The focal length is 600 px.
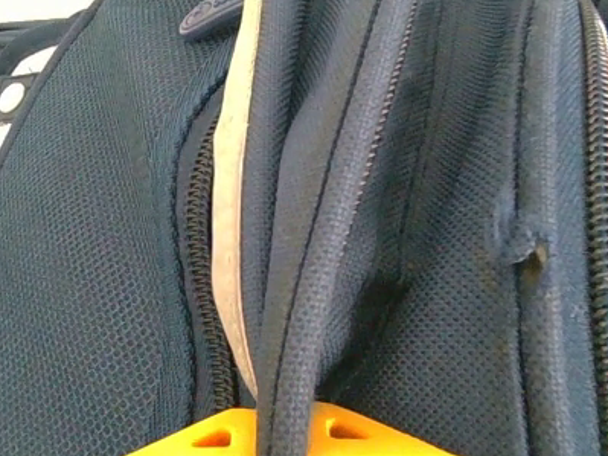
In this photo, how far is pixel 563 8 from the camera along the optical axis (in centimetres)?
9.7

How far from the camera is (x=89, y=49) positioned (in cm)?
13.6

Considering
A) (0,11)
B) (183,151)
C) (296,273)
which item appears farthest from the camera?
(0,11)

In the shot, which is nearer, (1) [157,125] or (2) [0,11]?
(1) [157,125]

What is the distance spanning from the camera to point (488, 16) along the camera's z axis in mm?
104

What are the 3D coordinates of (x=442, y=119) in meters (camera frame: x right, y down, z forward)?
(0.023, -0.018, 0.101)

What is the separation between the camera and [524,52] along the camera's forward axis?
0.310 ft

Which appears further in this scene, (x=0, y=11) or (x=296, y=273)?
(x=0, y=11)

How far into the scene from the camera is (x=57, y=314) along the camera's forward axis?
0.396ft

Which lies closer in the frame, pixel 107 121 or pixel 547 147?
pixel 547 147

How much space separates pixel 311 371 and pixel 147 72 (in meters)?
0.080

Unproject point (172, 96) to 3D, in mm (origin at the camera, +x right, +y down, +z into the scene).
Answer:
(-27, -27, 120)

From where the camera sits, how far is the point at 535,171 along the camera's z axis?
87 mm

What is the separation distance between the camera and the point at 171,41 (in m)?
0.125

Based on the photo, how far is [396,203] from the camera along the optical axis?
98 millimetres

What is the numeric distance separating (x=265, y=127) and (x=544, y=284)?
4.7 centimetres

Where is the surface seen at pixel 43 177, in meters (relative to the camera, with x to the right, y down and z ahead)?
(-0.059, -0.011, 0.131)

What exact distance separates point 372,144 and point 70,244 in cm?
7.5

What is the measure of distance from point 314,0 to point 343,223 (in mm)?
43

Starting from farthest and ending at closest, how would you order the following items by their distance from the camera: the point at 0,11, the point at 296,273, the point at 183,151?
the point at 0,11, the point at 183,151, the point at 296,273

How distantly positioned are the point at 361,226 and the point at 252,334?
0.077 ft

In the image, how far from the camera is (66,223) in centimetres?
12.6

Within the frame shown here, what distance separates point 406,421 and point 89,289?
0.227ft
